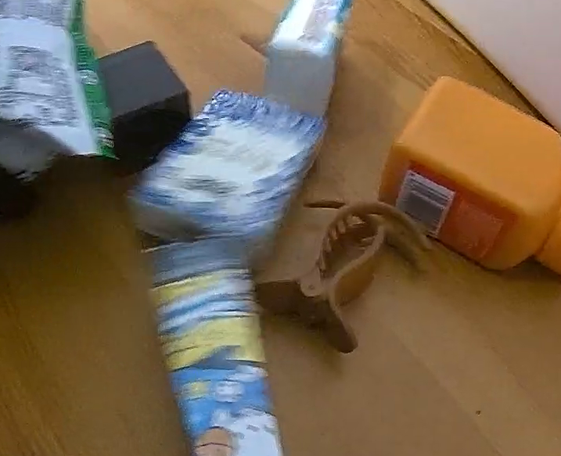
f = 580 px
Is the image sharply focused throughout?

No, the image is noticeably blurred, particularly across the left and centre.

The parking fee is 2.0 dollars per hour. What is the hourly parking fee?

The hourly parking fee is 2.0 dollars.

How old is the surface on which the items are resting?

The photo cannot tell.

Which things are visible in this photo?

An orange bottle, a brown claw-shaped clip, a black box-like object, a green and white package and several blue and white packages are visible on a wooden surface.

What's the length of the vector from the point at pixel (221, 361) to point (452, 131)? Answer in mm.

110

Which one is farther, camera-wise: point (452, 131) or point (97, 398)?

point (452, 131)

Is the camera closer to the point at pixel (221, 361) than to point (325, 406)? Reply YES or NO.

YES

